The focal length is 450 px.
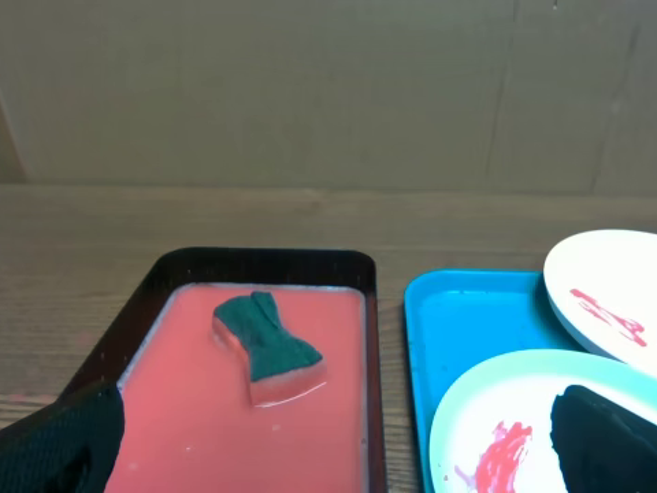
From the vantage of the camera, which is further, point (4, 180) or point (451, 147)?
point (4, 180)

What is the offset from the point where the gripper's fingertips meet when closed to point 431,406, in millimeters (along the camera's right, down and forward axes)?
(67, 72, 198)

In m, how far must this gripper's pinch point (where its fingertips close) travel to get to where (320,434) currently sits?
0.20

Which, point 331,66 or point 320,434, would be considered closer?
point 320,434

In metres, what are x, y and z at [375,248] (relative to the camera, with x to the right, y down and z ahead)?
(0.051, 0.002, 0.480)

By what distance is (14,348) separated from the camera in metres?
0.35

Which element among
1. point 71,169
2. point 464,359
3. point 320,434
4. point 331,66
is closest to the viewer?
point 320,434

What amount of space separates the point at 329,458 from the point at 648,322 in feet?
0.91

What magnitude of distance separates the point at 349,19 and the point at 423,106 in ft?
0.45

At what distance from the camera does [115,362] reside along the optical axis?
0.31 meters

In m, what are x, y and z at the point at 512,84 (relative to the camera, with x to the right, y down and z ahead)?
(0.229, -0.201, 0.544)

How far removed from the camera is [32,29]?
56.5cm

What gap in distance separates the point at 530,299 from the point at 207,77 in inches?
18.28

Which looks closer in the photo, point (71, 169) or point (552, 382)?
point (552, 382)

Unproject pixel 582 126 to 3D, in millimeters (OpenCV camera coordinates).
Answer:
(326, -154, 560)

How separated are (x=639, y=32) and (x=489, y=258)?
1.081 ft

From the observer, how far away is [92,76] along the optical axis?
0.59 m

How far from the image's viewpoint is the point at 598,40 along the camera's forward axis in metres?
0.51

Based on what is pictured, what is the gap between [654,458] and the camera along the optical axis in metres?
0.07

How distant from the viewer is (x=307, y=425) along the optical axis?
282 millimetres

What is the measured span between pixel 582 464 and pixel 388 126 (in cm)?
53.7

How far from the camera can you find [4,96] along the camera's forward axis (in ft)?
2.00

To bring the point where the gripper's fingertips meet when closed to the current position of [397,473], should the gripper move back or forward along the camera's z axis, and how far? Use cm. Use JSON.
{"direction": "forward", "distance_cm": 16.0}

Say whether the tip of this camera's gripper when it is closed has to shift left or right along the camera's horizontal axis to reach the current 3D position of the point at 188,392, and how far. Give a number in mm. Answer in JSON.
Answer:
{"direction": "left", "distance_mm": 97}

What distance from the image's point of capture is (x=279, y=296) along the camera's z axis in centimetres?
39.8

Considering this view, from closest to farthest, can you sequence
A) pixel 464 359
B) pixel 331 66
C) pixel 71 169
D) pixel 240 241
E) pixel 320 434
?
pixel 320 434, pixel 464 359, pixel 240 241, pixel 331 66, pixel 71 169

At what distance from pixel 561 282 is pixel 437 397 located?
165mm
